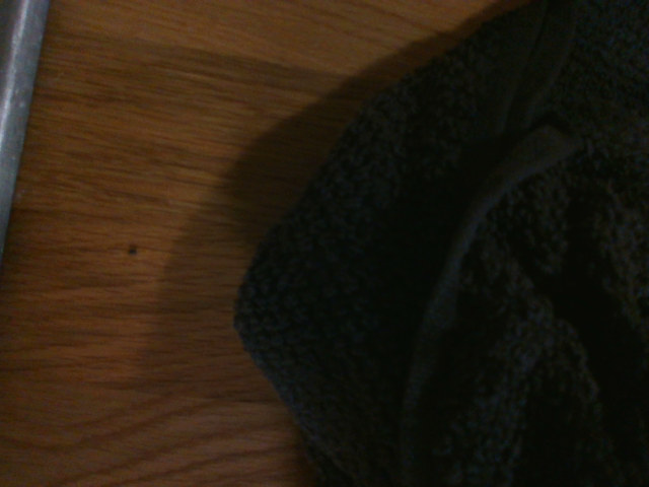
Calculate the distance from the spot at pixel (421,43) to the spot at pixel (132,156). Use m. Format: JSON

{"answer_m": 0.094}

Calculate the distance from the spot at pixel (265,454) to the spot at pixel (175,277). Use m. Format: JSON

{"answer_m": 0.057}

Calculate the distance from the spot at pixel (24,91) to the spot at pixel (296,118). Use m. Format: JSON

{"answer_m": 0.077}

How far does the spot at pixel (175,277) lie from the point of view of this shot, in m? Format: JSON

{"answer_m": 0.180}

Camera distance of the spot at pixel (421,43), in m? Format: JSON

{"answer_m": 0.192}

Depth estimate for the spot at pixel (310,137), please. Use m. Format: JSON

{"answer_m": 0.187}

please estimate depth for the spot at pixel (296,118)
Use m. Format: JSON

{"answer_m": 0.187}

